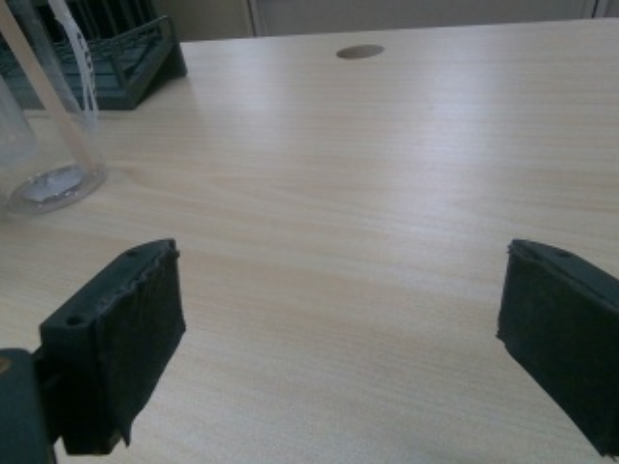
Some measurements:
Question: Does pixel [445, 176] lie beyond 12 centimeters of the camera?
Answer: yes

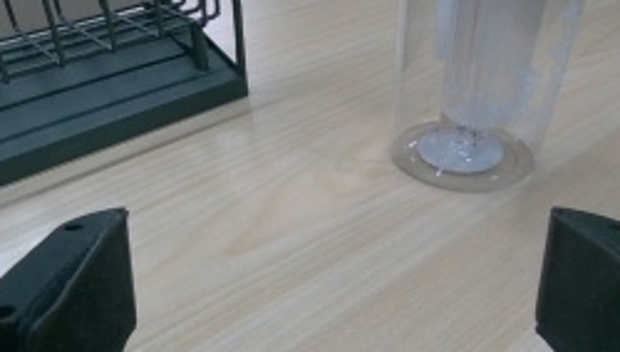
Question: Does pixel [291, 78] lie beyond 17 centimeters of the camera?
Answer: yes

